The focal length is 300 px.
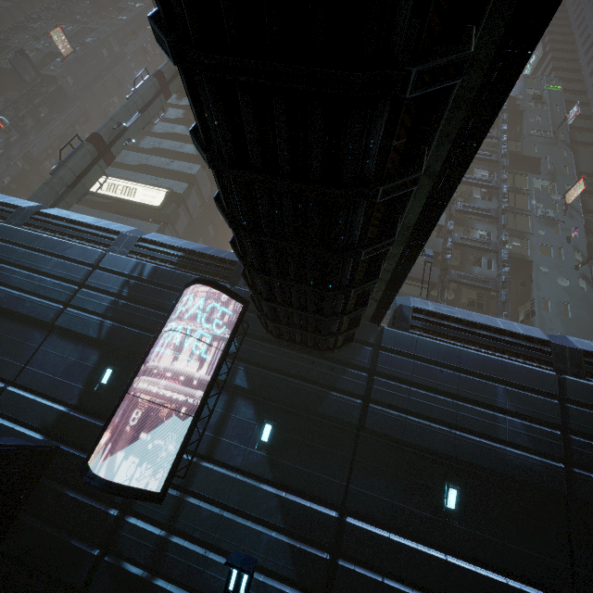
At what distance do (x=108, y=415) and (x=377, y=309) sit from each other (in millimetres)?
9781

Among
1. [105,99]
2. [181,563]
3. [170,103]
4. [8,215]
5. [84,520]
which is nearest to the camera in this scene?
[181,563]

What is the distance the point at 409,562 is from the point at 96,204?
123 ft

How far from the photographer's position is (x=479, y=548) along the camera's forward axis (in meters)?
8.02

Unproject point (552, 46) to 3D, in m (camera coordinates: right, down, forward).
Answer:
(41.15, -40.11, 47.62)

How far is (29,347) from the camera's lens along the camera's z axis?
439 inches

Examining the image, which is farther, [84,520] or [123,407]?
[123,407]

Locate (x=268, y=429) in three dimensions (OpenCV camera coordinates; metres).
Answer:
(-0.90, 4.23, 9.44)

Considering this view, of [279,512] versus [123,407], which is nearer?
[279,512]

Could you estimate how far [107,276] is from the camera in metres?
12.3

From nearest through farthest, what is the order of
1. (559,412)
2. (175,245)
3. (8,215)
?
1. (559,412)
2. (175,245)
3. (8,215)

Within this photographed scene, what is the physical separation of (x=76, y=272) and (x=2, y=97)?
57.5m

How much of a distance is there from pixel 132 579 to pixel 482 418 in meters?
10.9

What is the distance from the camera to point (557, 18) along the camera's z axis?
52844 mm

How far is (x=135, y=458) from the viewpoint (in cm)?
912

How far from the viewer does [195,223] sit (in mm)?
34938

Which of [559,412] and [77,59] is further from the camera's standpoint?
[77,59]

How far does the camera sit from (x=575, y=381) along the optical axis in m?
9.78

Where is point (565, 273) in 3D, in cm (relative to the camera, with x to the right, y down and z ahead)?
(2374, -200, 2616)

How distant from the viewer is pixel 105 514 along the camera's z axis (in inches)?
333

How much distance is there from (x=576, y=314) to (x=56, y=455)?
112 ft

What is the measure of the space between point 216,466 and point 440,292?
21029 mm

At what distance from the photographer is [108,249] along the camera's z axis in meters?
13.5
